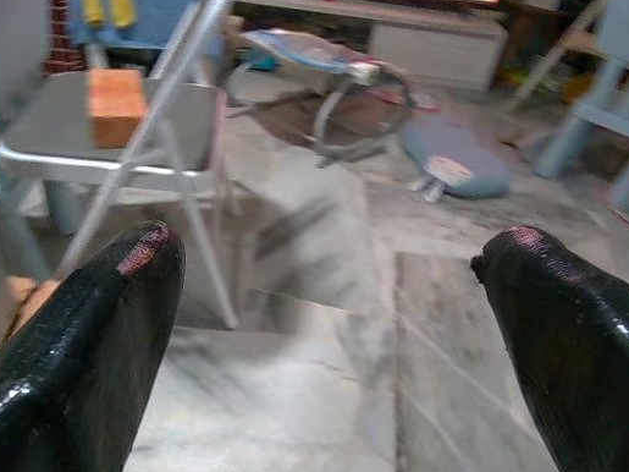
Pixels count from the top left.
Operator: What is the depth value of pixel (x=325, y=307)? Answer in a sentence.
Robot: From the viewpoint of this photo, pixel (x=325, y=307) is 1.159 meters away.
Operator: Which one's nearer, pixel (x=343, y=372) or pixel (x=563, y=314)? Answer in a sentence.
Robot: Looking at pixel (x=343, y=372) and pixel (x=563, y=314), the camera sits closer to pixel (x=563, y=314).
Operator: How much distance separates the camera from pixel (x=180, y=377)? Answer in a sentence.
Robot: The picture puts pixel (x=180, y=377) at a depth of 0.966 meters.
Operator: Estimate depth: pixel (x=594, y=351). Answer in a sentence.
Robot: From the viewpoint of this photo, pixel (x=594, y=351) is 0.070 meters away.
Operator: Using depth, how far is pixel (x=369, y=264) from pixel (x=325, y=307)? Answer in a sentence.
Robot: The direct distance between pixel (x=369, y=264) and pixel (x=325, y=307) works out to 0.198 meters.
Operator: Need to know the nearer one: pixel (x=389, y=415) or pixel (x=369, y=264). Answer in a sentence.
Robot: Of pixel (x=369, y=264) and pixel (x=389, y=415), the one nearer the lens is pixel (x=389, y=415).
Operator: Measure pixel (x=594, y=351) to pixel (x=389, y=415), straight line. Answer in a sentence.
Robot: Between pixel (x=594, y=351) and pixel (x=389, y=415), the distance is 0.959 meters.
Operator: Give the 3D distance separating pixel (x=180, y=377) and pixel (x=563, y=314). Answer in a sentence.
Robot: A straight line from pixel (x=180, y=377) to pixel (x=563, y=314) would be 0.974 meters long.
